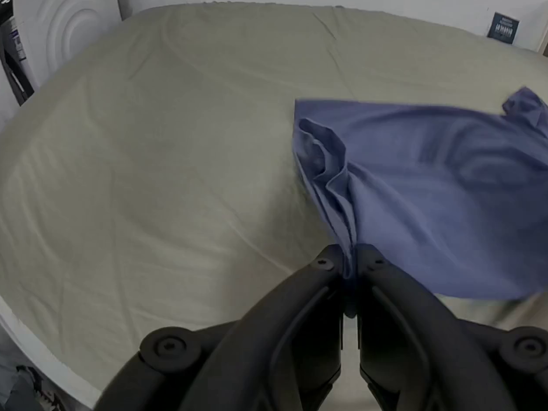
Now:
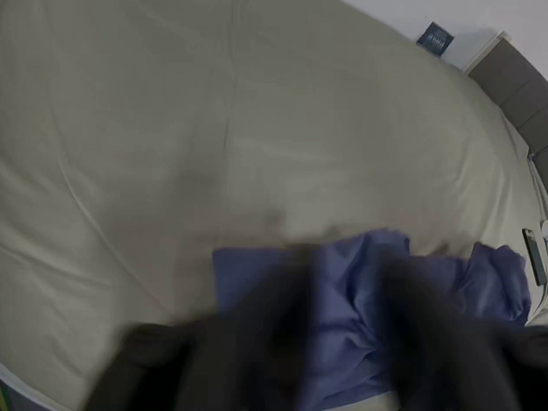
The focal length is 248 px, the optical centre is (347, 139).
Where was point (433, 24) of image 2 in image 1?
[496, 14]
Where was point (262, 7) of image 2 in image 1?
[353, 45]
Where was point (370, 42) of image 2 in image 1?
[454, 51]
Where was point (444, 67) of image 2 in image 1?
[521, 53]
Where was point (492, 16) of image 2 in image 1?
out of view
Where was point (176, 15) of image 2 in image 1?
[285, 72]
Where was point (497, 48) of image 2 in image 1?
out of view
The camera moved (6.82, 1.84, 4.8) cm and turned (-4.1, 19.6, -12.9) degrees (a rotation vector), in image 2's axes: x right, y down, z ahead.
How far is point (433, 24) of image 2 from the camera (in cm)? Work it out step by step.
In image 1: (496, 14)
Lens distortion: too large to triangulate
Depth ≈ 112.7 cm
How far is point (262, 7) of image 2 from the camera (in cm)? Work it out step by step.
In image 1: (353, 45)
Lens distortion: too large to triangulate
Depth ≈ 48.7 cm
